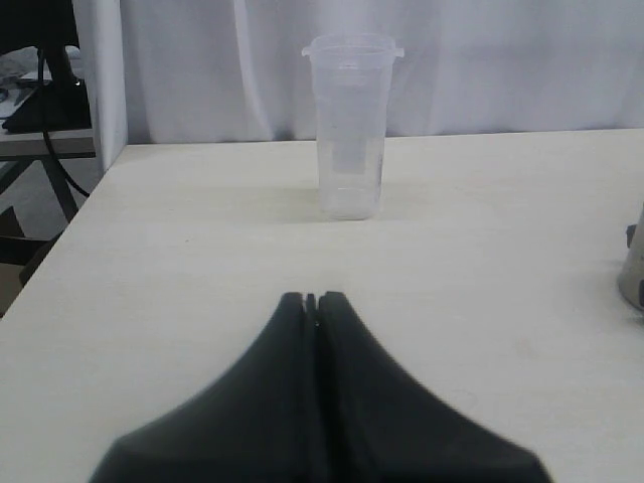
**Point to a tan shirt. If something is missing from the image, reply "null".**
null

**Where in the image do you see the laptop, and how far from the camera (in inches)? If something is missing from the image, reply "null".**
null

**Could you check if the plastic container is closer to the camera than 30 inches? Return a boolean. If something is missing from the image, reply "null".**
True

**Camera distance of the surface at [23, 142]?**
It's roughly 28.4 inches from the lens.

